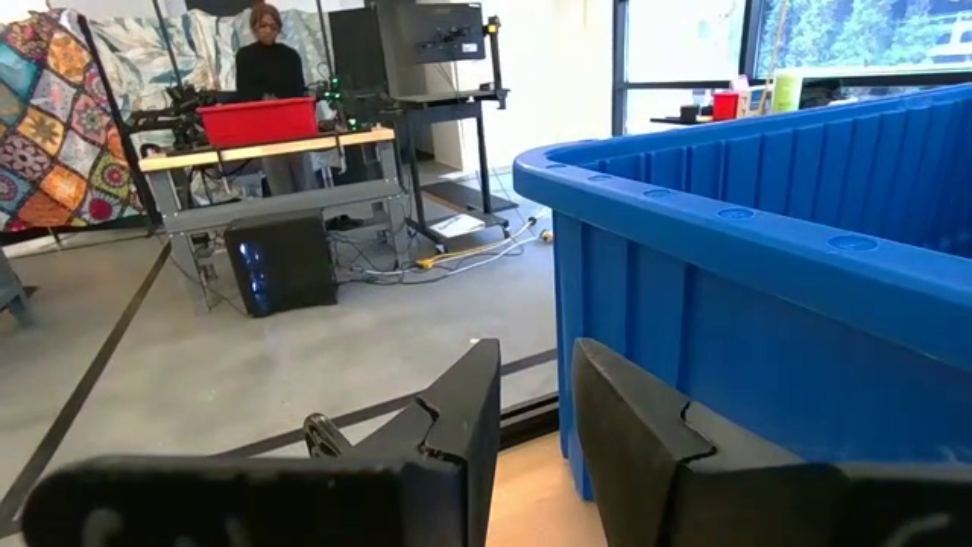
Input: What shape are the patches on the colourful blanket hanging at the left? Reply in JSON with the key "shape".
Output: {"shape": "square"}
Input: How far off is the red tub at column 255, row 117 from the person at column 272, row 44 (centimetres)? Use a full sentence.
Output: Taking depth into account, the person at column 272, row 44 and the red tub at column 255, row 117 are 73 cm apart.
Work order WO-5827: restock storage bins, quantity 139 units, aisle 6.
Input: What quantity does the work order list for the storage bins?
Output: The work order lists 139 units.
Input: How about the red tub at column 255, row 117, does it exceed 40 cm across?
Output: Nope
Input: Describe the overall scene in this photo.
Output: This is an indoor workspace with a grey floor, seen from behind a pair of dark gripper jaws with a big blue plastic bin on the right. Across the room, a person in a dark top stands behind a table that has a red bin and some equipment on it. A colourful patchwork blanket hangs on the left, and large windows on the right look out on greenery.
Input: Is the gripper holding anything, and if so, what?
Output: The gripper's jaws are open and there is nothing held between them.
